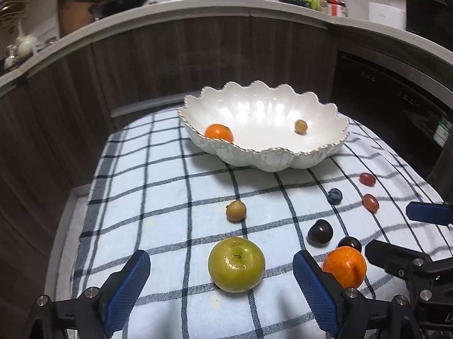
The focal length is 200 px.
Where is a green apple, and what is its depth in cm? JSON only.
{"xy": [235, 264], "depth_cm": 14.4}
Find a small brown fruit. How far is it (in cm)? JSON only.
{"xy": [301, 126], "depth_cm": 32.6}
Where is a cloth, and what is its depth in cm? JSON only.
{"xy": [166, 204], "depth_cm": 24.2}
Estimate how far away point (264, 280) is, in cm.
17.1
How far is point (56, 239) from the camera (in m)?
0.657
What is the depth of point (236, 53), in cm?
60.4
